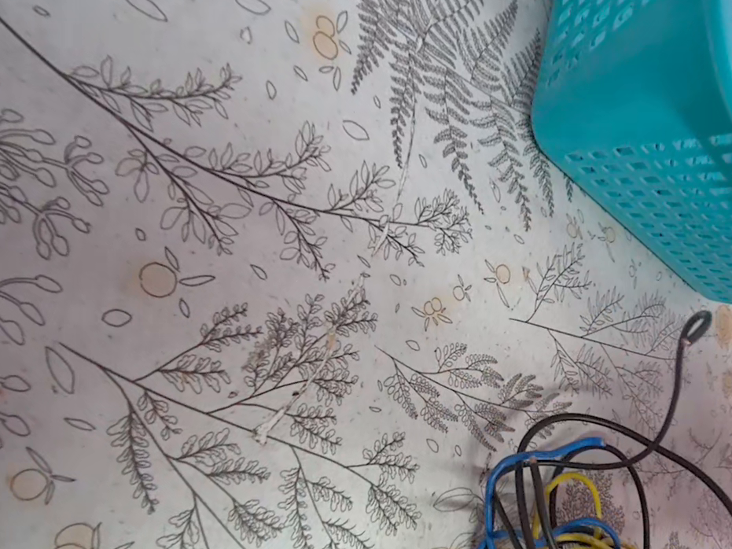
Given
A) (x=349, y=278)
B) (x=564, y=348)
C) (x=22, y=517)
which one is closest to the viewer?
(x=22, y=517)

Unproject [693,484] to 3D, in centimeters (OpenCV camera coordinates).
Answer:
(20.8, 12.4, 29.2)

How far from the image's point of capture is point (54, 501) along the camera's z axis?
13.9cm

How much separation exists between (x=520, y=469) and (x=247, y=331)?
126 millimetres

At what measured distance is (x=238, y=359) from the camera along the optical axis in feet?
0.541

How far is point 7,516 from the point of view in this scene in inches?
5.29

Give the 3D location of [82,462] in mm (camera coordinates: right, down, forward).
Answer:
(-69, 45, 143)

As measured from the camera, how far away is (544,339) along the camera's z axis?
23.4 centimetres

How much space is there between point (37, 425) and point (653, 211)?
245 mm

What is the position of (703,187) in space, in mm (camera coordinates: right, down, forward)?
(137, -33, 197)

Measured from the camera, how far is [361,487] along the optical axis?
179 mm

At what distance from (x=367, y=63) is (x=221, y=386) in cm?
11.7

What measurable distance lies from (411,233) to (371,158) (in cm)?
2.9

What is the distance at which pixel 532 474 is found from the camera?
208 mm

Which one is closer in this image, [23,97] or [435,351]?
[23,97]

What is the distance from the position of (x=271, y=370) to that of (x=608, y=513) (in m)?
0.193

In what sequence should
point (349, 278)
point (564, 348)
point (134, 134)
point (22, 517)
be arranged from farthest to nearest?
point (564, 348)
point (349, 278)
point (134, 134)
point (22, 517)

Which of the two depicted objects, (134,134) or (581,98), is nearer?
(134,134)

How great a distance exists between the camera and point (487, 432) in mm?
210

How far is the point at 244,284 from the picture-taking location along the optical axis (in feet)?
0.556

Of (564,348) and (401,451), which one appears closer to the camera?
(401,451)

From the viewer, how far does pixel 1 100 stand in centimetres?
14.8

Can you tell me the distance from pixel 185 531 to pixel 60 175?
3.61 inches
